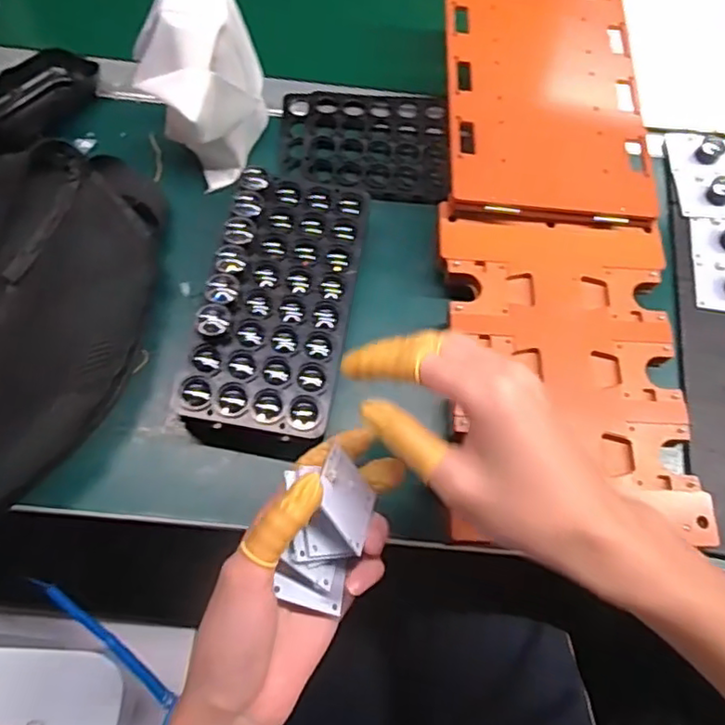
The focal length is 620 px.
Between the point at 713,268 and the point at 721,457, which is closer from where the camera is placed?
the point at 721,457

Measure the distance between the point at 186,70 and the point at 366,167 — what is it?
15.7 cm

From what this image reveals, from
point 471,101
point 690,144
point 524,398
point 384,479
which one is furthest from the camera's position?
point 690,144

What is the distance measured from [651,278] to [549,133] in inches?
5.36

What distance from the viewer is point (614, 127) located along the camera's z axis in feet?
1.58

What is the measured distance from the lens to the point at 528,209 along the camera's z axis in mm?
455

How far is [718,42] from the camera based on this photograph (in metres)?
0.59

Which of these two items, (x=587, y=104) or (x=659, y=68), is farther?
(x=659, y=68)

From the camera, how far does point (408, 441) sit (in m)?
0.29

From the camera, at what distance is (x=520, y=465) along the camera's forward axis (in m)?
0.27

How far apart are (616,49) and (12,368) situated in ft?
1.73

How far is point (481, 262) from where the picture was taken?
0.45 metres

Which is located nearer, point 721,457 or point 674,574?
point 674,574

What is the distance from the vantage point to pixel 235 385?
1.325ft

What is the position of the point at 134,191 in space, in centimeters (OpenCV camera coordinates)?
(-17.3, -13.0, 46.9)

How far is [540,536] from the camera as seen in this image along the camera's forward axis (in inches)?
10.99

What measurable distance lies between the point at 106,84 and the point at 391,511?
1.411ft

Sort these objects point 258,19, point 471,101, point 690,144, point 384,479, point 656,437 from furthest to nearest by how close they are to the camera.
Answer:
point 258,19
point 690,144
point 471,101
point 656,437
point 384,479

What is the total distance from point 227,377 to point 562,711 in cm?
37.0

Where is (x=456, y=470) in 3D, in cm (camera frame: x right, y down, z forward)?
(4.3, 4.9, 28.4)

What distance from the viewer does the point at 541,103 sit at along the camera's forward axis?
481 millimetres

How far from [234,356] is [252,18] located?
71.0cm

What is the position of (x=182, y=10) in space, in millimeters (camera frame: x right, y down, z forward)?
(-121, -238, 415)
